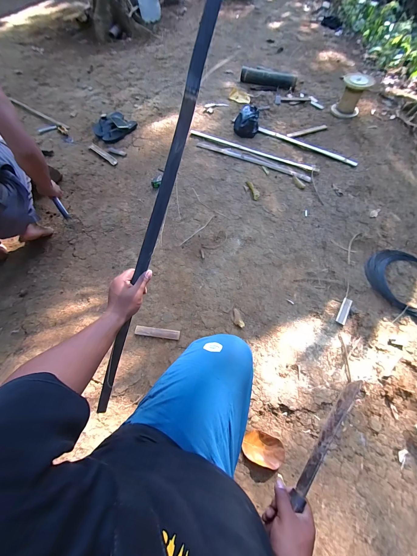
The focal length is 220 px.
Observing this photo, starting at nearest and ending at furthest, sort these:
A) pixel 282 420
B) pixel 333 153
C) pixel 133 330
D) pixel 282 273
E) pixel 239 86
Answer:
1. pixel 282 420
2. pixel 133 330
3. pixel 282 273
4. pixel 333 153
5. pixel 239 86

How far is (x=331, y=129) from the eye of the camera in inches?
62.89

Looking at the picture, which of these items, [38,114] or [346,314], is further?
[38,114]

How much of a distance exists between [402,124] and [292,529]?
7.709 ft

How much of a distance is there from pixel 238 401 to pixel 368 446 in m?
0.58

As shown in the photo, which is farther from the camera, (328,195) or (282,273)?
(328,195)

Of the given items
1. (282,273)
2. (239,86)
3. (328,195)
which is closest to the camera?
(282,273)

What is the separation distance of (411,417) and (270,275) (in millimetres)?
692

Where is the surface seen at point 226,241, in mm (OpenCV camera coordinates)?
(88, -181, 1109)

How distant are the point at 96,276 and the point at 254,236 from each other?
0.77 metres

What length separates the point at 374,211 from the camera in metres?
1.22

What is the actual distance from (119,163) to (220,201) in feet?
2.33

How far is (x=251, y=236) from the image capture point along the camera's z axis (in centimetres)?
112.2

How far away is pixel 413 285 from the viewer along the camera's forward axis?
102.0 cm

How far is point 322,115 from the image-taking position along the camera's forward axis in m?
1.72

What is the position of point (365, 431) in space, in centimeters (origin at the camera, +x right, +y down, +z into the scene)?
(52.2, 51.1, 74.5)

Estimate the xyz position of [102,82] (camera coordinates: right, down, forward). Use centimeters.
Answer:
(-100.0, -185.2, 212.2)

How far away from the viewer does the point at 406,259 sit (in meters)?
1.09

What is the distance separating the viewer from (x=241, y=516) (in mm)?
286

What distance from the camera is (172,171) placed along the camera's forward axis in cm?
46.1

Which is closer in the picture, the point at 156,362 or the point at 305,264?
the point at 156,362

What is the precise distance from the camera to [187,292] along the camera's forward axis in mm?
972

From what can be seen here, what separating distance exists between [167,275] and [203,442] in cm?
69.7
